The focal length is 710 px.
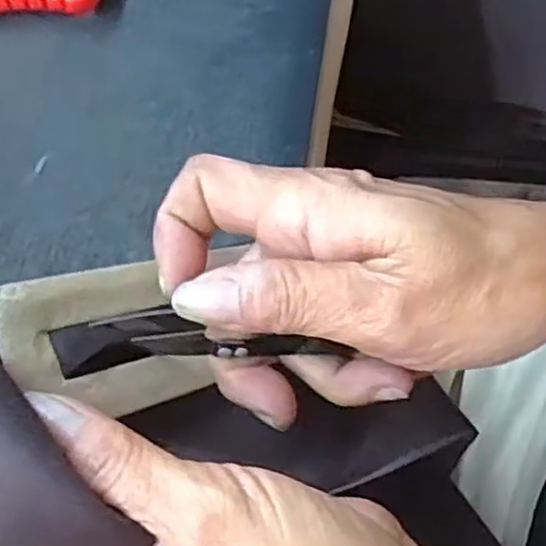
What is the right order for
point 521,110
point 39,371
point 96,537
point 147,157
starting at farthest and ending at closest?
point 521,110, point 147,157, point 39,371, point 96,537

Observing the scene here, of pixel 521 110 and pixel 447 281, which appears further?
pixel 521 110

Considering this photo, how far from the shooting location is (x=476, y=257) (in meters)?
0.178

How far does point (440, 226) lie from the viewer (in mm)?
180

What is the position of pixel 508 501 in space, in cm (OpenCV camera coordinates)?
(11.1, 10.8, 33.6)

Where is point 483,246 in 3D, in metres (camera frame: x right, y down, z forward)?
(0.051, -0.006, 0.180)

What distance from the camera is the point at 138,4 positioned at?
308 millimetres

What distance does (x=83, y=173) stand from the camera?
0.278 metres

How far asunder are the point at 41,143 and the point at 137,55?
0.057 meters

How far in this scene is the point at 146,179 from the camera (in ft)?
0.923

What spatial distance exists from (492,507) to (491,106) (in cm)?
30.7

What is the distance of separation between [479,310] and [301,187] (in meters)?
0.055

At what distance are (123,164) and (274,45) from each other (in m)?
0.080

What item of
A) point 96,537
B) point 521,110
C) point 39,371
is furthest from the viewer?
point 521,110

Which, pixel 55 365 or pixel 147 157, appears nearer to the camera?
pixel 55 365

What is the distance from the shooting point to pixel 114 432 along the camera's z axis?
6.49 inches

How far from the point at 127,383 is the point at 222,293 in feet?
0.124

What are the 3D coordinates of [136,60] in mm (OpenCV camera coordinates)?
(-57, -87, 300)

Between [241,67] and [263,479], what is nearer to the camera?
[263,479]

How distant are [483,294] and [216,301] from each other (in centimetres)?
6.6

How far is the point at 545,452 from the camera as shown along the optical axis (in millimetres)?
333

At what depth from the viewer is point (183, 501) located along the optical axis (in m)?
0.154

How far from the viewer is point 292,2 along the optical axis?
1.017ft
